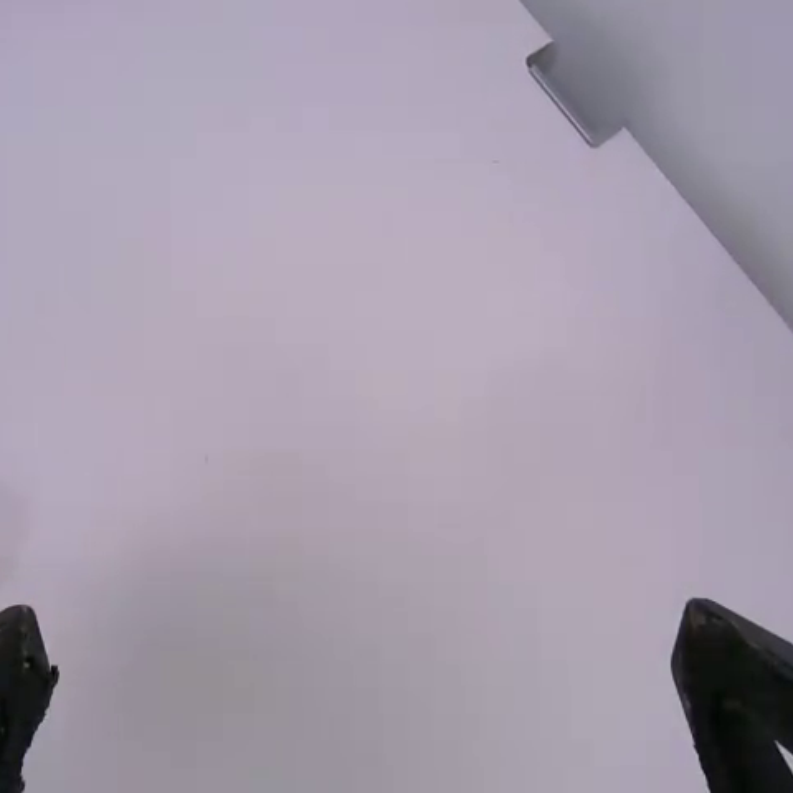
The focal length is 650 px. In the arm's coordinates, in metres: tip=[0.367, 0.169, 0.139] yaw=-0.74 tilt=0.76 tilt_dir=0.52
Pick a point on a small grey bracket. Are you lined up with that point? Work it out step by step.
Small grey bracket: pixel (541, 61)
Going straight down, the gripper lands at: (240, 604)
Error right in the picture ≈ 0.161 m
Error up in the picture ≈ 0.297 m
Picture right, in the arm's axes = (cos(yaw), sin(yaw)) = (cos(-0.74), sin(-0.74)) = (0.738, -0.674)
Picture up, in the arm's axes = (-sin(yaw), cos(yaw)) = (0.674, 0.738)
Move = error right × picture right + error up × picture up = 0.161 × (0.738, -0.674) + 0.297 × (0.674, 0.738) = (0.319, 0.111) m
New position = tip + move = (0.367, 0.169) + (0.319, 0.111) = (0.686, 0.280) m
Distance to move = √(0.319² + 0.111²) = 0.338 m
Lined up (within 0.02 m)? 0.338 ≥ 0.02, so no
